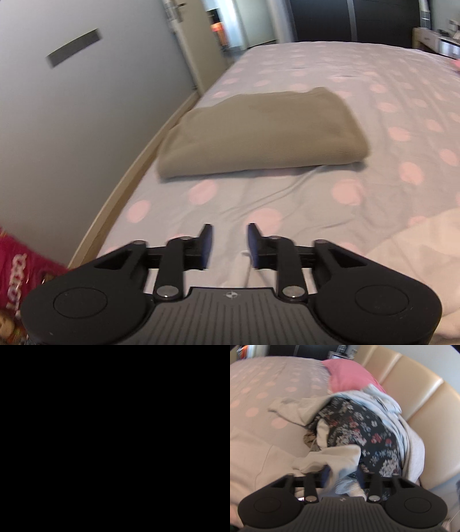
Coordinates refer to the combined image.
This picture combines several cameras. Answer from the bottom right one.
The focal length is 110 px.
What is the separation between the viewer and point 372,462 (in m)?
0.269

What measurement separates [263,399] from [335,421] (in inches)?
18.12

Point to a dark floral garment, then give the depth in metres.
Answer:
(359, 431), 0.285 metres

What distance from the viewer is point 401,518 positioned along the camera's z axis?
38mm

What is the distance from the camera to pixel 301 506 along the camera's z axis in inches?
1.95

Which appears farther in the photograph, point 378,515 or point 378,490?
point 378,490

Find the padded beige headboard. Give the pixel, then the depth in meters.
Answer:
(423, 395), 0.517 meters

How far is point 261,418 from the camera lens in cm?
37.9

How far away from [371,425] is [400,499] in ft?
0.860

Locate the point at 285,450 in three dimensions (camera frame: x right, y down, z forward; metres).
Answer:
(-0.209, 0.031, 0.356)

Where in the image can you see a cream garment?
[333, 457]

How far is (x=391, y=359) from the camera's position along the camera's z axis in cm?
72.2

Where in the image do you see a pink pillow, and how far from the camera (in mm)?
[349, 374], 754 mm

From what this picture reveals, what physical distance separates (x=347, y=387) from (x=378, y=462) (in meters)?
0.639

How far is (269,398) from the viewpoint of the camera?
1.526 ft

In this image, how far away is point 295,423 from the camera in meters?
0.439

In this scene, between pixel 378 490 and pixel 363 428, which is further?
pixel 363 428

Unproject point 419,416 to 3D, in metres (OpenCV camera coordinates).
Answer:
(0.508, -0.168, 0.570)

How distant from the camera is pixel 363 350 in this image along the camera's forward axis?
1100 mm

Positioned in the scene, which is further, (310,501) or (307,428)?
(307,428)

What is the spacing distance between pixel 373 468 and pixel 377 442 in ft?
0.228
